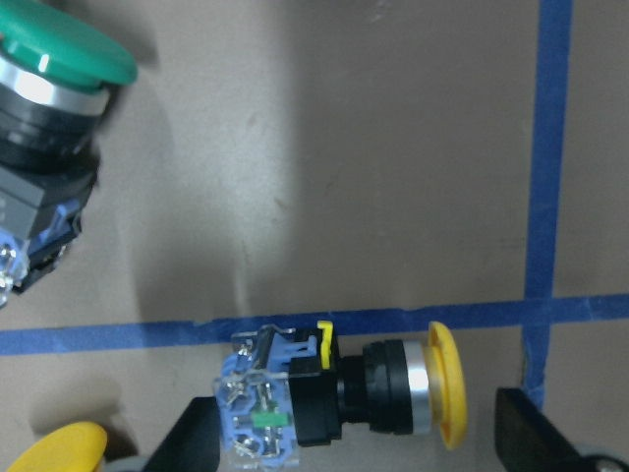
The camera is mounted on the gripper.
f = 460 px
From this vantage point, how far off is the yellow button @ 344,398 (inches)? Tell me briefly.
Roughly 5.4 inches.
Can you estimate how far the green button @ 48,69 is from the yellow button @ 344,398 (inches)? Tell me briefly.
~4.7 inches
From where this photo was taken, how far away is the spot at pixel 334,159 (inches)? Tell me briefly.
Roughly 5.8 inches.
Depth estimate for the spot at pixel 411,420, please. Give it in inches. Tell me briefly.
5.3 inches.
how far away is the green button @ 48,69 from the camera in this shot
Give it in inches. Tell me briefly.
4.3 inches, roughly.
